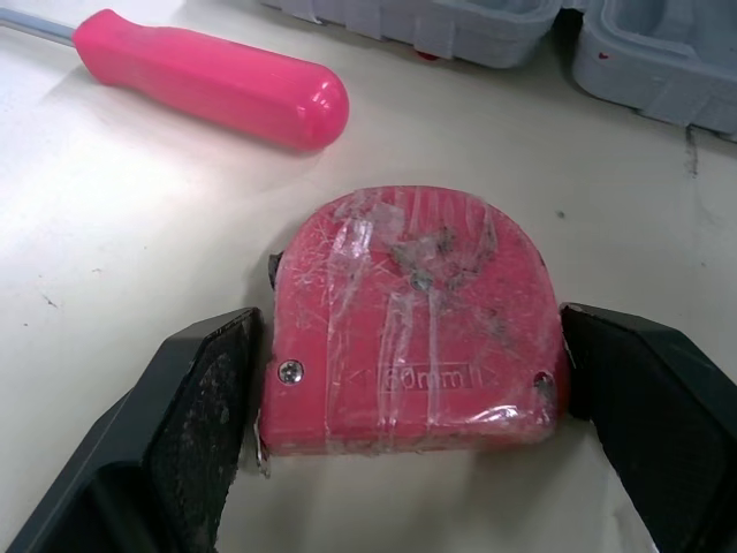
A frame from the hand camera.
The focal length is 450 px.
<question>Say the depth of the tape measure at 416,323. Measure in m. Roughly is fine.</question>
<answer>about 0.08 metres</answer>
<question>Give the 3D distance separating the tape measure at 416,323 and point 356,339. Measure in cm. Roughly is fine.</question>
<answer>about 1 centimetre</answer>
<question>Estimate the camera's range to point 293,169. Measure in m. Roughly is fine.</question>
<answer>about 0.13 metres</answer>
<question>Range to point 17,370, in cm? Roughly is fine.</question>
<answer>about 10 centimetres</answer>
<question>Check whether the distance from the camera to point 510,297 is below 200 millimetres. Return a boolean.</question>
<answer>true</answer>
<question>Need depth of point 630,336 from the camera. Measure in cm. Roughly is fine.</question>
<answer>about 7 centimetres</answer>
